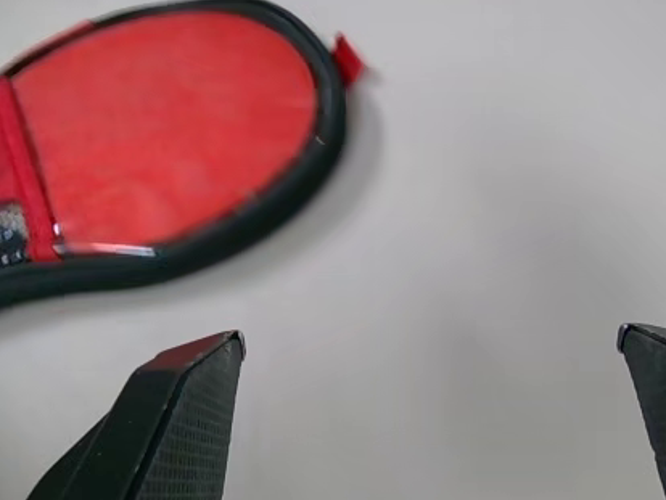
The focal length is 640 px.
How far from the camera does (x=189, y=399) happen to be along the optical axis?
76 mm

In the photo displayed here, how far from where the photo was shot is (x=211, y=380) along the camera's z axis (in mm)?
87

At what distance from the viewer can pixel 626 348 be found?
103 millimetres

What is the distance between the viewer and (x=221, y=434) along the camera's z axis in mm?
92

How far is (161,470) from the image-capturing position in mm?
67

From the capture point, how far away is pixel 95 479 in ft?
0.203
